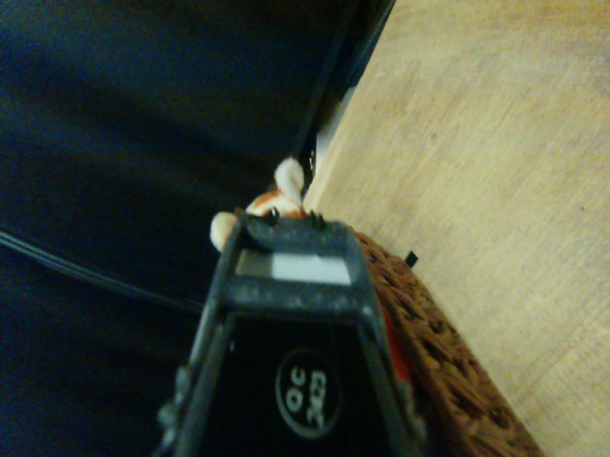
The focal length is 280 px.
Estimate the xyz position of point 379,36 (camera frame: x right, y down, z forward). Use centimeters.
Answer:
(17.0, -29.8, 45.1)

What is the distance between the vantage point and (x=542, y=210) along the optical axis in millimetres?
156

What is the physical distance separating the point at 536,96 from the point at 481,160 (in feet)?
0.178

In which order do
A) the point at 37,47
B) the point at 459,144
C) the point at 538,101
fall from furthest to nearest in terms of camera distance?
the point at 37,47 > the point at 459,144 > the point at 538,101

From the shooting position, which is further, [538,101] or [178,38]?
[178,38]

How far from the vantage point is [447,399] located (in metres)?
0.106

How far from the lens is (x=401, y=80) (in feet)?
1.139

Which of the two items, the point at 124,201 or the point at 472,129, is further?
the point at 124,201

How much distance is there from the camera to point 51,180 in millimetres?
476

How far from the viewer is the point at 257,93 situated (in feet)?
1.529

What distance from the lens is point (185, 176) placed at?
0.490 m

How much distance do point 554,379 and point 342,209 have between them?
0.283 m

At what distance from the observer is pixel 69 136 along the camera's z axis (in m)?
0.457

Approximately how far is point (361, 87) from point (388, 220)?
11.13 inches

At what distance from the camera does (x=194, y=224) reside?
52.3cm

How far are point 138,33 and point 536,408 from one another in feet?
2.006

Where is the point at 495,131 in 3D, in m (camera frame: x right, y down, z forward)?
(0.168, -0.059, 0.201)

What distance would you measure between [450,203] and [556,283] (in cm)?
9.5

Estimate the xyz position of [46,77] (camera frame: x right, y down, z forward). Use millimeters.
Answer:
(-394, -218, 430)

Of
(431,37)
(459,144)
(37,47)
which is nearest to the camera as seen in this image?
(459,144)

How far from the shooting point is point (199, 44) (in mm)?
432

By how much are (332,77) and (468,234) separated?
399mm

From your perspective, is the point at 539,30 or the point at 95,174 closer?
the point at 539,30
